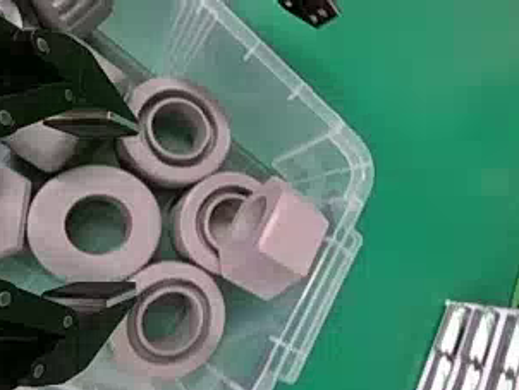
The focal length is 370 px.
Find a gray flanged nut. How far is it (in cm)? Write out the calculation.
Position in the image: (172, 282)
Opposite edges: (153, 375), (191, 264)
Size in the image = √((191 − 153)² + (375 − 264)²) = 117 px
True size ≈ 9.5 cm
Depth = focal length × true size / size in the image = 370 × 9.5 / 117 = 30.0 cm
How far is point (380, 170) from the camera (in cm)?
53.2
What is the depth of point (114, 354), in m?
0.295
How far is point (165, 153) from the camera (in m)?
0.328
